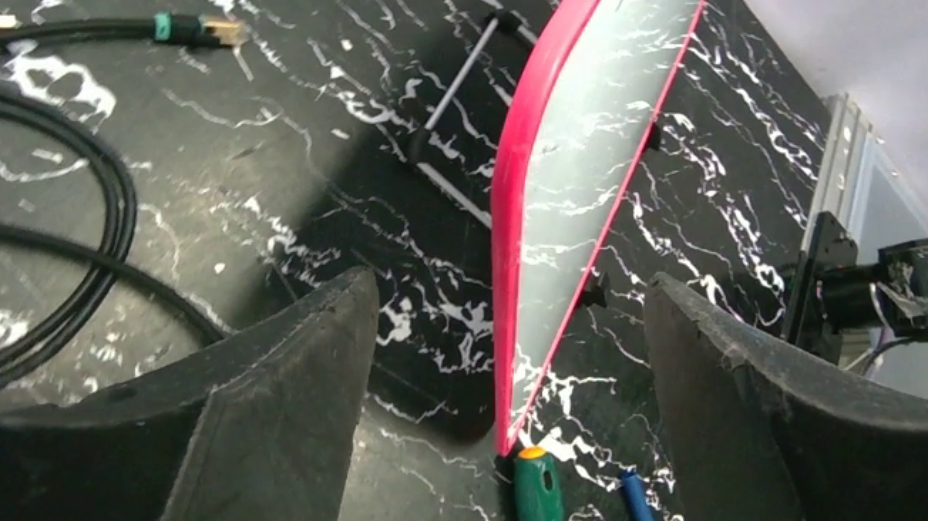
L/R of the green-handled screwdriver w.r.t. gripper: right
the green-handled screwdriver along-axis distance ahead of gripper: 0.017 m
